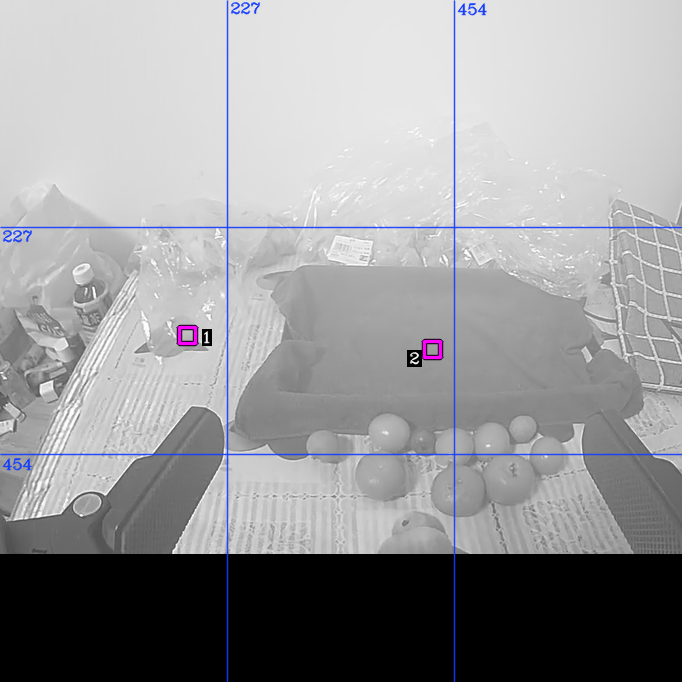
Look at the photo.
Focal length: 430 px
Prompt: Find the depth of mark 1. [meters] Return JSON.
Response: {"answer_m": 0.468}

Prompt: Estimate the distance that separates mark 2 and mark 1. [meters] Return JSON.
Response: {"answer_m": 0.273}

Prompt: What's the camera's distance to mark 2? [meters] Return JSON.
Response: {"answer_m": 0.445}

